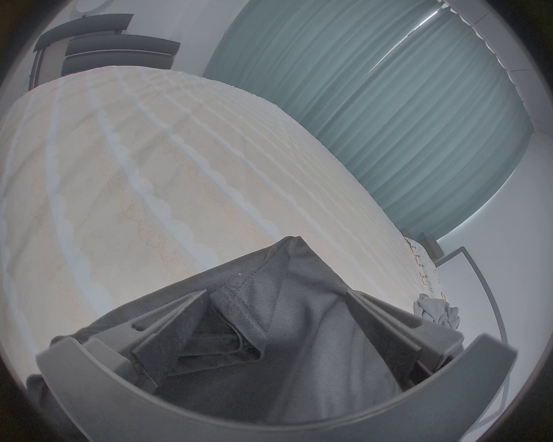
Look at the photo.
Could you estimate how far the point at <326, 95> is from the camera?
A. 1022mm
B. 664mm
A

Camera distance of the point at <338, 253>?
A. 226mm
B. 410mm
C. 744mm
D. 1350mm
A

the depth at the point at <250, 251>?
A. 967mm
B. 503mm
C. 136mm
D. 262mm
C

